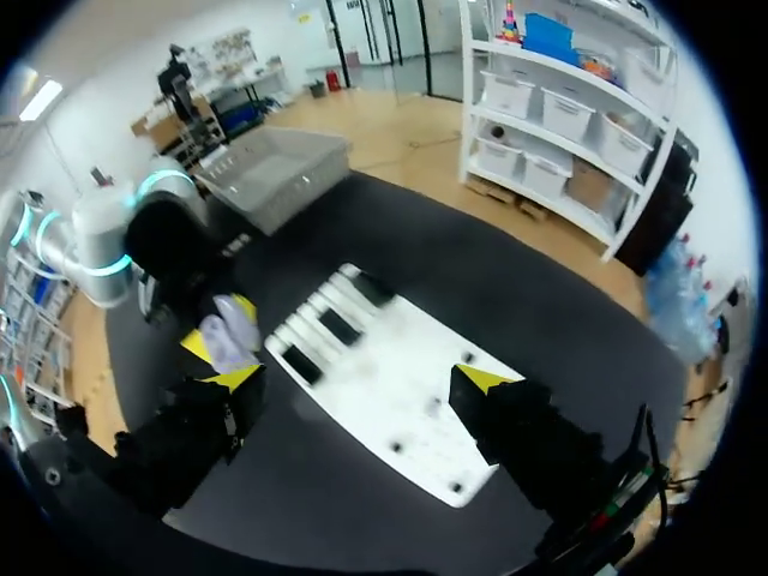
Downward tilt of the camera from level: 59 deg
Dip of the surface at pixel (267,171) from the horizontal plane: 1 deg
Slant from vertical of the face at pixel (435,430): 90 deg
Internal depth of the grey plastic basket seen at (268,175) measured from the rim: 73 mm
